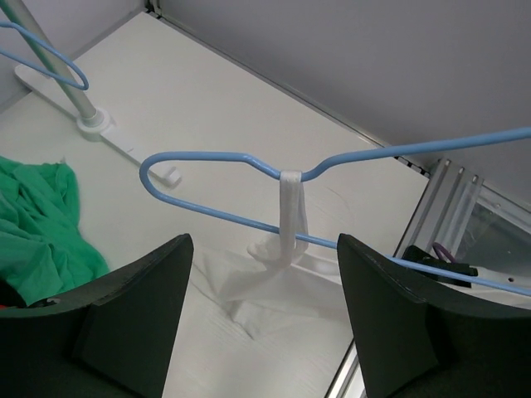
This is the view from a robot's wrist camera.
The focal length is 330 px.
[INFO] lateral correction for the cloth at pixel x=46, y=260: Left
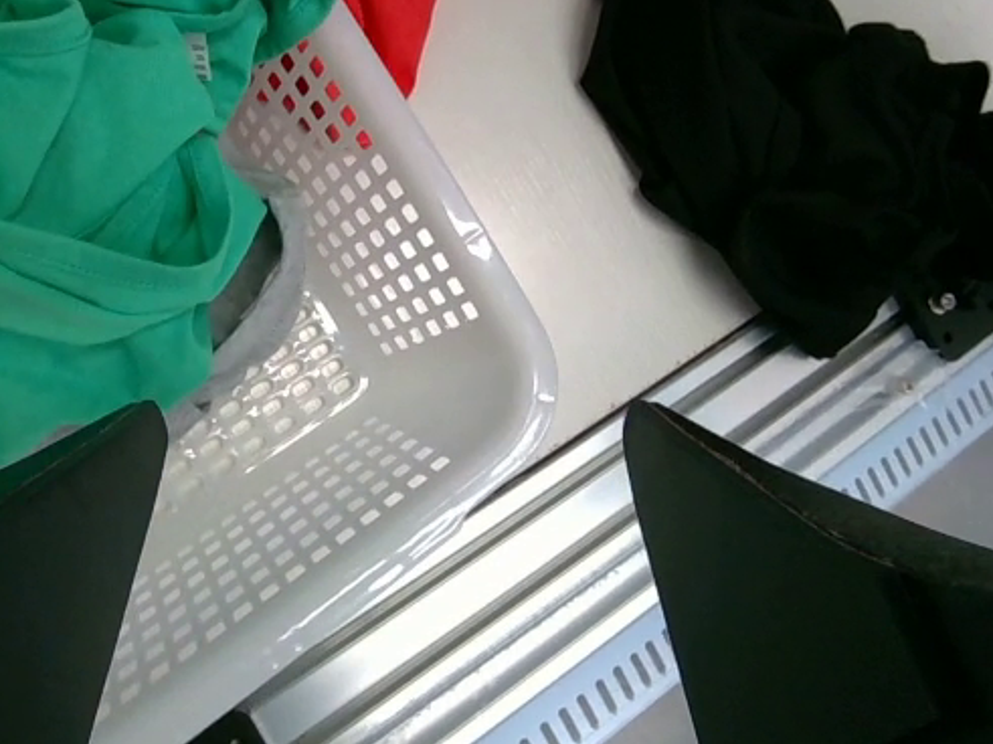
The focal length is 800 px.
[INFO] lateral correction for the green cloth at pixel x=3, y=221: Left
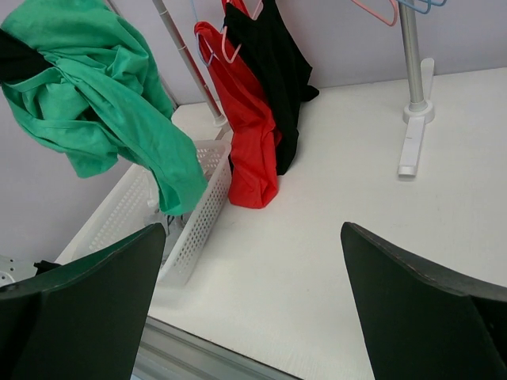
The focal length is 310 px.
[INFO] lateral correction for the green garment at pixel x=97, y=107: Left
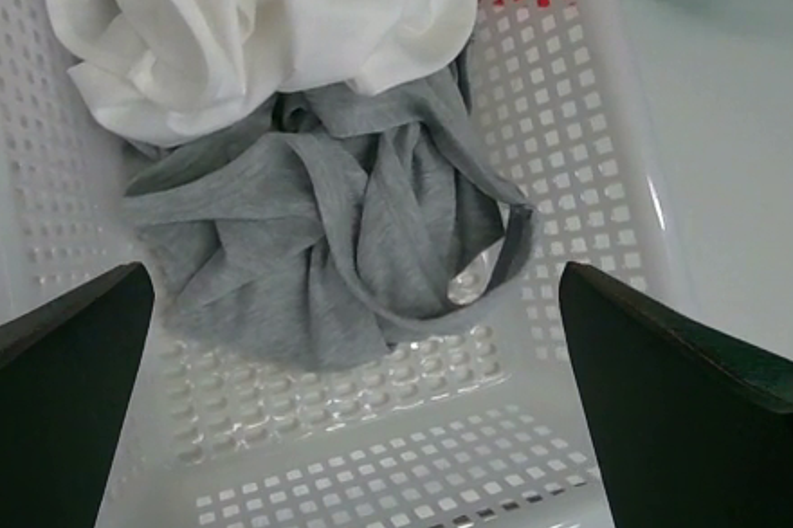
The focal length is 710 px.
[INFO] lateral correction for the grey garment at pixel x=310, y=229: Left
